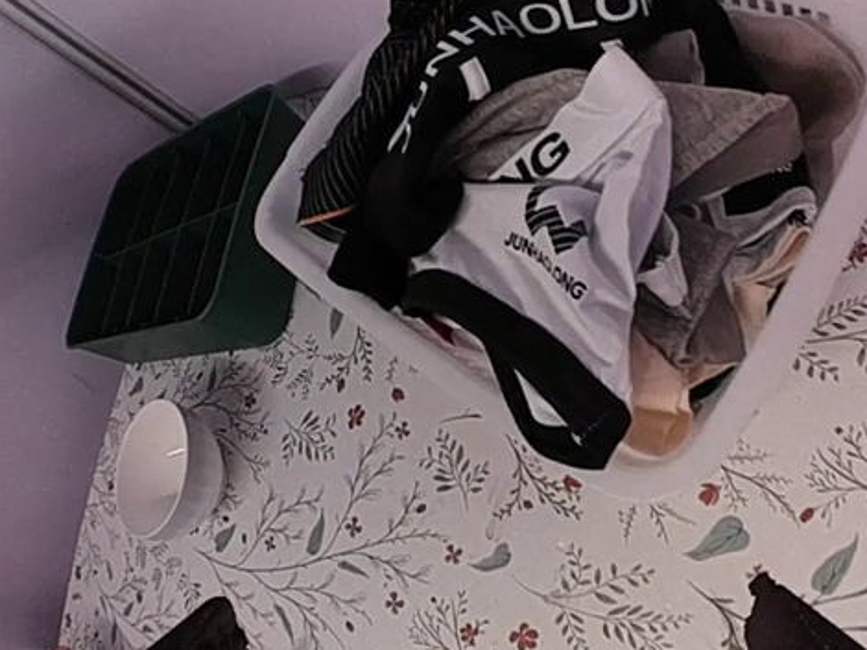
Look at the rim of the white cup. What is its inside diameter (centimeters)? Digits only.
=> 11.2
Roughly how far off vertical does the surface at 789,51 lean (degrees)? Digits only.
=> 46
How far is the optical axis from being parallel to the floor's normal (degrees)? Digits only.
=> 41
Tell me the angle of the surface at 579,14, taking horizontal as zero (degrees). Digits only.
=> 51
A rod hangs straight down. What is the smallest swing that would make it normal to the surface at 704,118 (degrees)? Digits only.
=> 31
